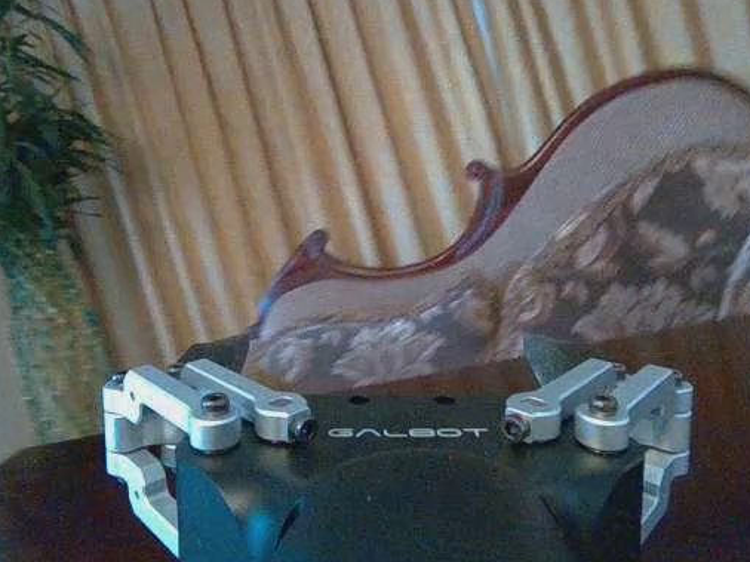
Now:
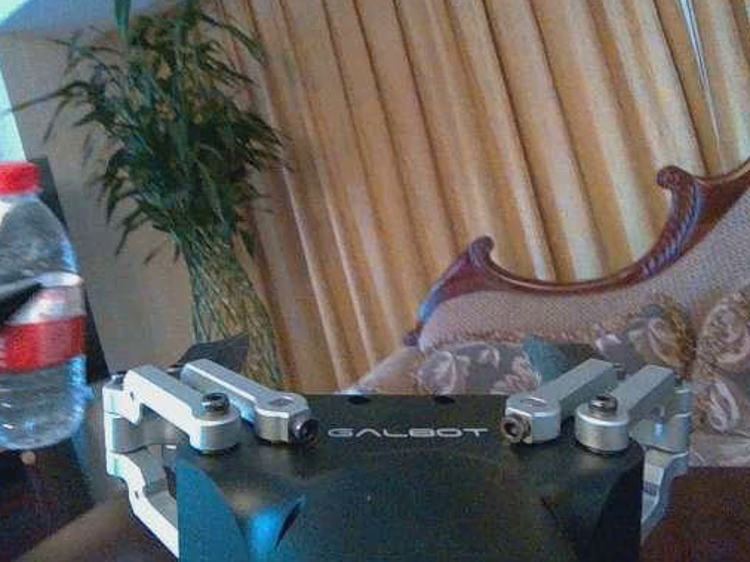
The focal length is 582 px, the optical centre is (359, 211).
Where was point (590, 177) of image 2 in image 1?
[411, 175]
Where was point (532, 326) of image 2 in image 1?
[368, 307]
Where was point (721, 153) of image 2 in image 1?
[514, 150]
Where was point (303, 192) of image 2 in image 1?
[132, 196]
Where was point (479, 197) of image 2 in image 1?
[312, 196]
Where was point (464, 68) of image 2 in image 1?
[295, 74]
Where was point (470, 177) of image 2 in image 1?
[303, 177]
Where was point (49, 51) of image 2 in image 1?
out of view
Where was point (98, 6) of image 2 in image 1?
out of view
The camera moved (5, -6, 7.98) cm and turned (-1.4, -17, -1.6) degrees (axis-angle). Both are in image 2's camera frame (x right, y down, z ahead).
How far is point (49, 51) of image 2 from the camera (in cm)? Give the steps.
In image 1: out of view, so can't triangulate
Depth ≈ 271.3 cm
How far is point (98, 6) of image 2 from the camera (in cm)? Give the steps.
In image 1: out of view, so can't triangulate
Depth ≈ 255.9 cm
